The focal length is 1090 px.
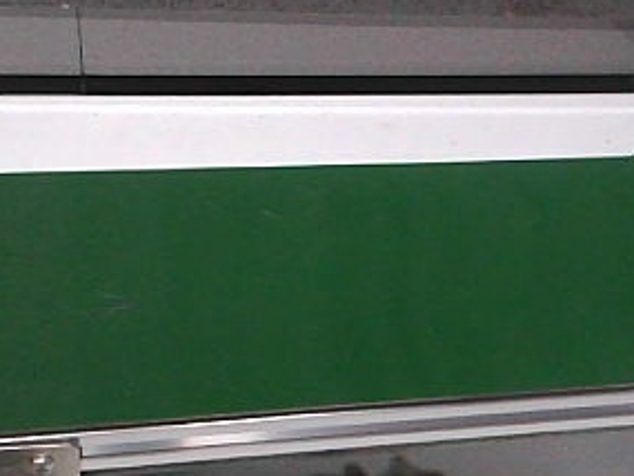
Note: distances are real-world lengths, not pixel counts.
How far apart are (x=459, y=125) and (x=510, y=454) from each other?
261 millimetres

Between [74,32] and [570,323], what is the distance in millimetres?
352

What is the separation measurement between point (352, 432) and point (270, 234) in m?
0.10

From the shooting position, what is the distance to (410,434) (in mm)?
401

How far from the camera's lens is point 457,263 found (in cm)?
45.5

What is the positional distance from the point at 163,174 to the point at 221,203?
32 mm

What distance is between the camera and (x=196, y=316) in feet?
1.37

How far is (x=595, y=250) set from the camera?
1.535 feet

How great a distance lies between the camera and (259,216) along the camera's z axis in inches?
18.51

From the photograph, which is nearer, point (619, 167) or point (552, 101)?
point (619, 167)

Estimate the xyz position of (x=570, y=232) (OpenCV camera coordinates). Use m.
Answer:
(0.112, -0.003, 0.478)

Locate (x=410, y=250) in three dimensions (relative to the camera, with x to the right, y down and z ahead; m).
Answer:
(0.040, 0.005, 0.459)

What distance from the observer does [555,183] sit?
505mm

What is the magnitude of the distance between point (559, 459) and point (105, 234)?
0.22 m

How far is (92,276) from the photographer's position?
432mm

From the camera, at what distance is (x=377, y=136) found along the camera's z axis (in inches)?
25.64

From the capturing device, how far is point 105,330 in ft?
1.34

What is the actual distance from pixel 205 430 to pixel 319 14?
337mm

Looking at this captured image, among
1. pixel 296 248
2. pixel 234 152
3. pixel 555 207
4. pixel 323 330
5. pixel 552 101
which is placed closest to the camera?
pixel 323 330

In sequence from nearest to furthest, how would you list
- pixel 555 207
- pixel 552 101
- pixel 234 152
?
pixel 555 207 < pixel 234 152 < pixel 552 101

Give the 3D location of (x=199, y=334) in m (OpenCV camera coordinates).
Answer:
(-0.044, 0.036, 0.411)

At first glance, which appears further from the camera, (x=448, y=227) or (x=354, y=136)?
(x=354, y=136)

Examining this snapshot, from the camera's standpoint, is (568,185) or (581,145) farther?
(581,145)
